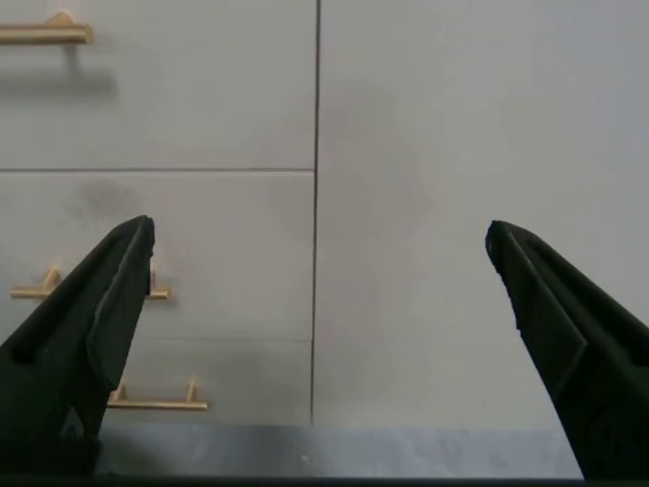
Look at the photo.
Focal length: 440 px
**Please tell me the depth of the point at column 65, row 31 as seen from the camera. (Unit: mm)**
236 millimetres

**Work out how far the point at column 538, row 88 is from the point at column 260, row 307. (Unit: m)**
0.319 metres

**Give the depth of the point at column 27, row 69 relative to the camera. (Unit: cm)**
27.3 centimetres

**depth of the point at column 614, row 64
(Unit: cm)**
29.8 centimetres

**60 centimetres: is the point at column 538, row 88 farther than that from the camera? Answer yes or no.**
no

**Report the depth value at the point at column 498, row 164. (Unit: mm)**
351 millimetres

